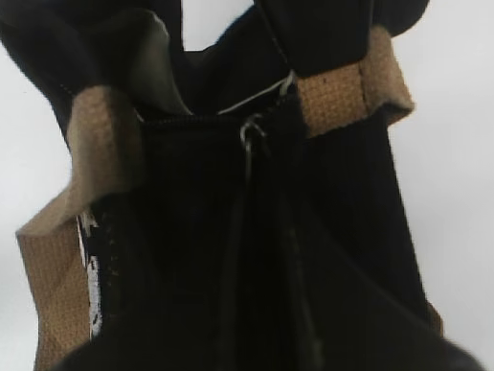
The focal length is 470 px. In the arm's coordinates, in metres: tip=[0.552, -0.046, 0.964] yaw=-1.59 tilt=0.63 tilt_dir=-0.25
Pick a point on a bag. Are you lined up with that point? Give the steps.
Bag: at (224, 236)
Going straight down, the gripper lands at: (208, 220)
Offset right in the picture: about -0.012 m, after correcting for the viewing angle (in raw pixels, the point is right of the landing spot)
Offset up in the picture: about 0.000 m
Picture right, in the arm's axes = (cos(yaw), sin(yaw)) = (cos(-1.59), sin(-1.59)) = (-0.019, -1.000)
Picture up, in the arm's axes = (-sin(yaw), cos(yaw)) = (1.000, -0.019)
Move = offset right * picture right + offset up * picture up = -0.012 * (-0.019, -1.000) + 0.000 * (1.000, -0.019) = (0.000, 0.012) m
New position = tip + move = (0.552, -0.046) + (0.000, 0.012) = (0.552, -0.034) m
Length of the move = sqrt(0.000^2 + 0.012^2) = 0.012 m
Lined up (within 0.02 m)? 0.012 < 0.02, so yes
